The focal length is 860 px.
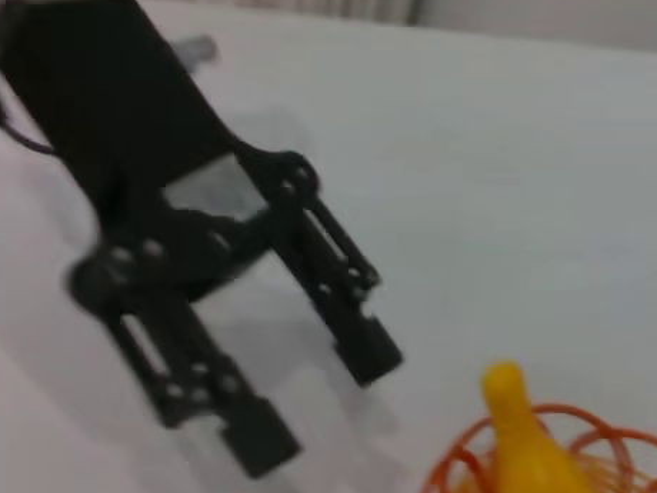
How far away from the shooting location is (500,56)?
0.553 metres

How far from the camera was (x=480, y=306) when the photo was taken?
0.382 m

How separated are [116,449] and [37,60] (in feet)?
0.442

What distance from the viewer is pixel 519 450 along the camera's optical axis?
0.263 metres

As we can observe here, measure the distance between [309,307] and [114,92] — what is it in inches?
5.83

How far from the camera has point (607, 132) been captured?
1.674ft

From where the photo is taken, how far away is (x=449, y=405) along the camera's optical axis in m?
0.339

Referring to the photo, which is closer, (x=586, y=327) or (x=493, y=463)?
(x=493, y=463)

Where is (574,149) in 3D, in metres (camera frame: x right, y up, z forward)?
(0.142, 0.056, 0.490)

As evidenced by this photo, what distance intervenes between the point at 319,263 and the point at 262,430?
6.7 centimetres

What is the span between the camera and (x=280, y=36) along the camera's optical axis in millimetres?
517

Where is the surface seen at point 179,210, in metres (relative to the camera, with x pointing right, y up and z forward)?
(-0.040, 0.010, 0.237)

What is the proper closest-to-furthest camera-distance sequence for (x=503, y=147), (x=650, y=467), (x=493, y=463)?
(x=493, y=463) → (x=650, y=467) → (x=503, y=147)

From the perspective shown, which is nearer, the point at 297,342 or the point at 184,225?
the point at 184,225

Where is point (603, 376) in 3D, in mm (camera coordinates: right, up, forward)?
(117, -55, 364)

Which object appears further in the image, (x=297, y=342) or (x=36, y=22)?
(x=297, y=342)

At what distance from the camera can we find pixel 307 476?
1.006ft

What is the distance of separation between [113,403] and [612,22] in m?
0.693

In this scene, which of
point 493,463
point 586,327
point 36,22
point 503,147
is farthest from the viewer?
point 503,147

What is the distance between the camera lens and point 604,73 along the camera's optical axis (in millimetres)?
563

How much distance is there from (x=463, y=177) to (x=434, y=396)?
14.7 centimetres

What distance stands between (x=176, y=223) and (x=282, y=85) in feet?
0.849

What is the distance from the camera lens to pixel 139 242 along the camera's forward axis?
0.234m
